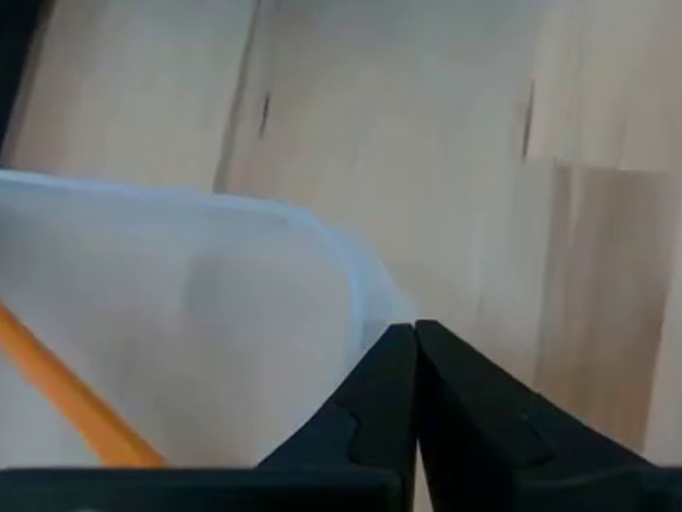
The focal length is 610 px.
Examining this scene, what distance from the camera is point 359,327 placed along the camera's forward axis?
15.8 centimetres

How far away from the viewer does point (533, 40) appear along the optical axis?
158mm

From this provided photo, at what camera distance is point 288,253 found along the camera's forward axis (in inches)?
6.67

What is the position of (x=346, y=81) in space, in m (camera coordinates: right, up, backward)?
(0.002, 0.051, -0.176)

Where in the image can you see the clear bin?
(126, 296)

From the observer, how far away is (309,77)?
0.180 m

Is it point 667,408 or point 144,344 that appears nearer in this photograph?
point 667,408

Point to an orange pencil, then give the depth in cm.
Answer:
(14, 341), 16.6 cm

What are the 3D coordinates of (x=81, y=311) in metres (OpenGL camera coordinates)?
(-0.081, -0.017, -0.191)

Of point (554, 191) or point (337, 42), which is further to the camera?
point (337, 42)

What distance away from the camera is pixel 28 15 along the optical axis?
222 millimetres

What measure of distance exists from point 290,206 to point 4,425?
0.115 metres

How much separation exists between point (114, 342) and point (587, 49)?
158 mm

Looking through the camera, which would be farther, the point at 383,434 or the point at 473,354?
the point at 473,354

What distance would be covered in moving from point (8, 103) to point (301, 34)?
0.115 metres

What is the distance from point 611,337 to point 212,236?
0.111m

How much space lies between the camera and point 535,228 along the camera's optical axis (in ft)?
0.496

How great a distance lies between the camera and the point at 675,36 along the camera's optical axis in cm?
14.6

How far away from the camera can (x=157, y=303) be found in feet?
0.596
